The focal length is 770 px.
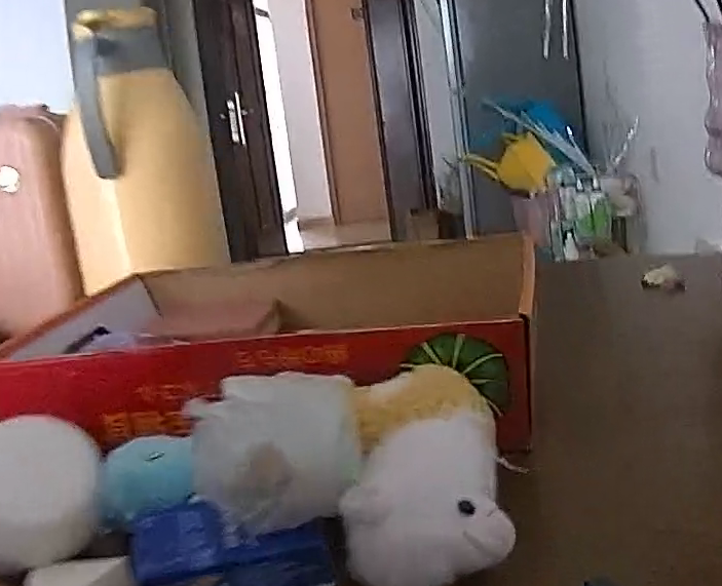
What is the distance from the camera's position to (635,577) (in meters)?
0.262

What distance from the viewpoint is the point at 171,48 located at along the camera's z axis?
4038 mm

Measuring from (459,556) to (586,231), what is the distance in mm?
1968

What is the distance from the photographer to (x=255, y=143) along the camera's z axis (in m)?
4.828

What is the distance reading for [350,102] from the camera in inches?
204.92

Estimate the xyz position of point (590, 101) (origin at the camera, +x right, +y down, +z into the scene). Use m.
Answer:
(0.910, -0.800, 2.949)

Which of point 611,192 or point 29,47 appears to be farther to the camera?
point 29,47

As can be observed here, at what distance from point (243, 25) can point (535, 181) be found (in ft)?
9.158

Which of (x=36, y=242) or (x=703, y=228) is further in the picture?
(x=703, y=228)

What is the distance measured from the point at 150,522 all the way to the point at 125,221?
1.367 feet

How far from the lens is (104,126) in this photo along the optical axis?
62.3 cm

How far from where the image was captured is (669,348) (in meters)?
0.502

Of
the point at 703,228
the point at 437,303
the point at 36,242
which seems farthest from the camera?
the point at 703,228

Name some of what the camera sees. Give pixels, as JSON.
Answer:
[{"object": "red cardboard box", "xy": [302, 357]}]

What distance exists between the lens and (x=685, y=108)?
63.87 inches

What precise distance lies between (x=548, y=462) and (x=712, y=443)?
8.7 cm

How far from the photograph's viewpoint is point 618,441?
1.229 feet

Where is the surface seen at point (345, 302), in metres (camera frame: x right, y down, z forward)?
(-0.012, 0.007, 0.612)
